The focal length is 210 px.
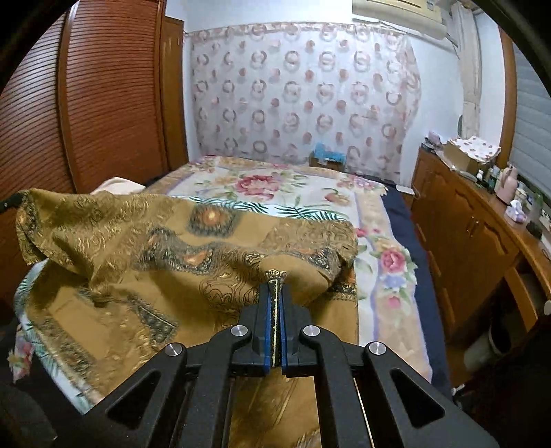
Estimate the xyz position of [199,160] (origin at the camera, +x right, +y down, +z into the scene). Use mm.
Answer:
(-560, -549, 1446)

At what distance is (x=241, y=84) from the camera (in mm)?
1693

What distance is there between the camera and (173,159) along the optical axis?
1451mm

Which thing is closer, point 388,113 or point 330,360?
point 330,360

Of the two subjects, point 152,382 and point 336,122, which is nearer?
point 152,382

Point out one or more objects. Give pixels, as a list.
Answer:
- shirt [145,255]

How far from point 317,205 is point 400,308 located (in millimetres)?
650

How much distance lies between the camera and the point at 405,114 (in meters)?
1.447

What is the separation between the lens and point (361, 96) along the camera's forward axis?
4.941ft

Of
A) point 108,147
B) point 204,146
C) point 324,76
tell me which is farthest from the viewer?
point 204,146

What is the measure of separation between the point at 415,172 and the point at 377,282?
1678 mm

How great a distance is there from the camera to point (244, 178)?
50.48 inches

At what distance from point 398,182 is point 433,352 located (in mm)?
1838

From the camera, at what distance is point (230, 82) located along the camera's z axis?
168.8 centimetres

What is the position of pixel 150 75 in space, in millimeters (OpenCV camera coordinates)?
(-781, -992, 881)

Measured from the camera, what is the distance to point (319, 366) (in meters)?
0.062

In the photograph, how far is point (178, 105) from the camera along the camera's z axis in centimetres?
167.6

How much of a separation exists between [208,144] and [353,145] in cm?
152.2
